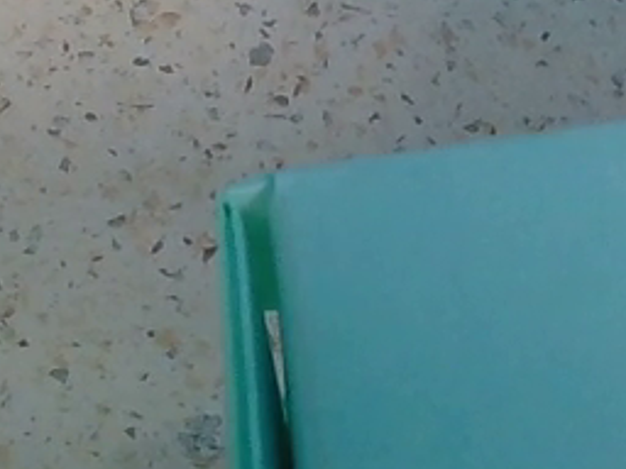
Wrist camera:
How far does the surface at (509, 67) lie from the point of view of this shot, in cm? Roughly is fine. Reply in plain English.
The camera depth at the surface at (509, 67) is 19 cm.
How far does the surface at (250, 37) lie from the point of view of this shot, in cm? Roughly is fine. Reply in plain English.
The camera depth at the surface at (250, 37) is 18 cm.
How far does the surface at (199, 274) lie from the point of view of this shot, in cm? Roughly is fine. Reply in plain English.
The camera depth at the surface at (199, 274) is 17 cm.
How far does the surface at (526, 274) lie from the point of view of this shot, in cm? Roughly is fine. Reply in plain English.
The camera depth at the surface at (526, 274) is 6 cm.
